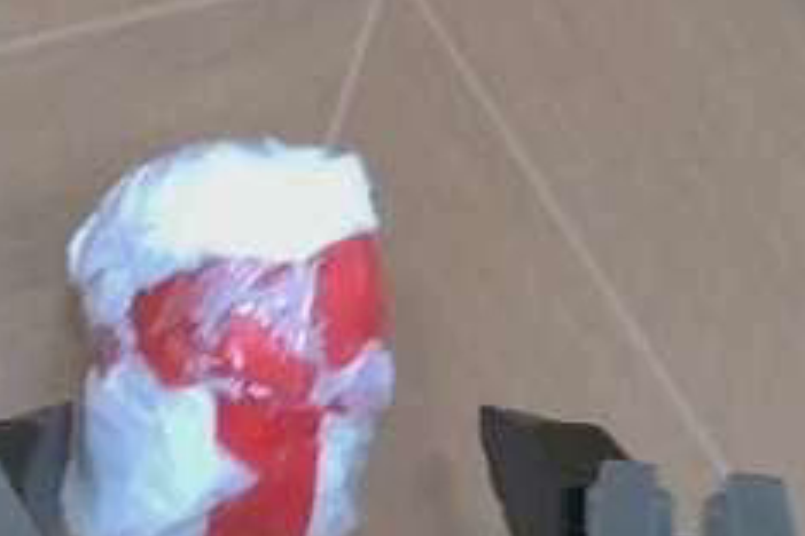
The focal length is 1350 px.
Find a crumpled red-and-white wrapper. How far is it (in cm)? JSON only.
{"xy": [232, 348], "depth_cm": 19.4}
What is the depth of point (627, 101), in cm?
31.4
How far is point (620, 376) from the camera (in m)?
0.272
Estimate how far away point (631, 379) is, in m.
0.273
